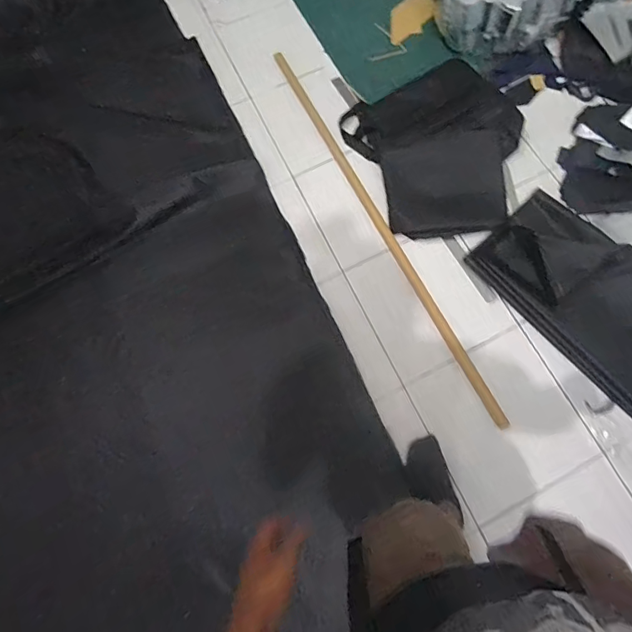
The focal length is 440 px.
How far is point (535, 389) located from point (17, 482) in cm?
172.7

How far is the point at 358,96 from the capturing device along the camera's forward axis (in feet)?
5.020

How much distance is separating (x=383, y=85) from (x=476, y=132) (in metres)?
0.383

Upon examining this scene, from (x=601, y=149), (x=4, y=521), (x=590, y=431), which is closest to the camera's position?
(x=590, y=431)

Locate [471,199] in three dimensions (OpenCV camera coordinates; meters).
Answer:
(0.523, -0.393, 1.405)

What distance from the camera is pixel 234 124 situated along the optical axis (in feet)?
5.219

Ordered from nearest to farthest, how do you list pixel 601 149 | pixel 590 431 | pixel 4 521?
pixel 590 431 → pixel 601 149 → pixel 4 521

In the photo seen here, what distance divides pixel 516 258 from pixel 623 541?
0.785 meters

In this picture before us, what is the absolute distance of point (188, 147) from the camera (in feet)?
5.146

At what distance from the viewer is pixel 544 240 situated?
1.335 meters

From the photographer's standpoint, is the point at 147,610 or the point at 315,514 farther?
the point at 147,610

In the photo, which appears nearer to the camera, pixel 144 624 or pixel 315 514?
pixel 315 514

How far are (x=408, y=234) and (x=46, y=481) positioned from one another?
1476 millimetres

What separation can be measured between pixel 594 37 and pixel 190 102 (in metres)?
1.516

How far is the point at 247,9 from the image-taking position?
1703mm

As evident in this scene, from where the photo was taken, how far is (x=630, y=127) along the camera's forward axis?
4.547ft

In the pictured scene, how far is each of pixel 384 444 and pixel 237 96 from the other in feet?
4.364

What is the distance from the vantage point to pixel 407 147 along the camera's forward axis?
1.448 meters

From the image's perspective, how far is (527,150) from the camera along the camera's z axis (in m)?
1.414

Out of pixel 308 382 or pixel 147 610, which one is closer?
pixel 308 382

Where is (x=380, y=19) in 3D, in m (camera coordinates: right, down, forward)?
(0.265, -1.214, 1.641)

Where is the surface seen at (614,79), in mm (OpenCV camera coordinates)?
(1073, -847, 1409)

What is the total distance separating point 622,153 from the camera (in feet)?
4.489
